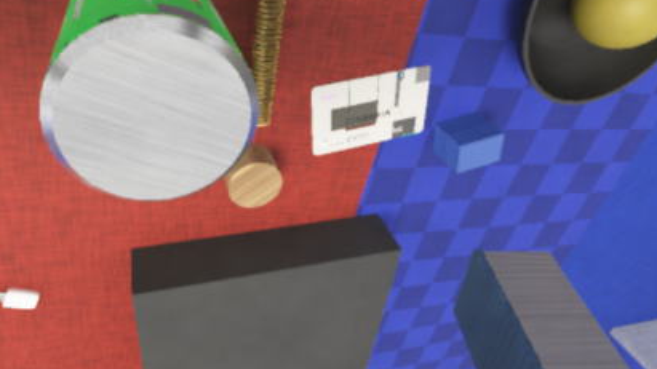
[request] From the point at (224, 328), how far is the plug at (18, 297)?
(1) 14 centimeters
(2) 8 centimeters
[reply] (1)
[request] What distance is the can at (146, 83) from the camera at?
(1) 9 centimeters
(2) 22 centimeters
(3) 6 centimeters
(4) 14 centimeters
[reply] (4)
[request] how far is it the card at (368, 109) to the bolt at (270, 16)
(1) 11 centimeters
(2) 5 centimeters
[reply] (1)
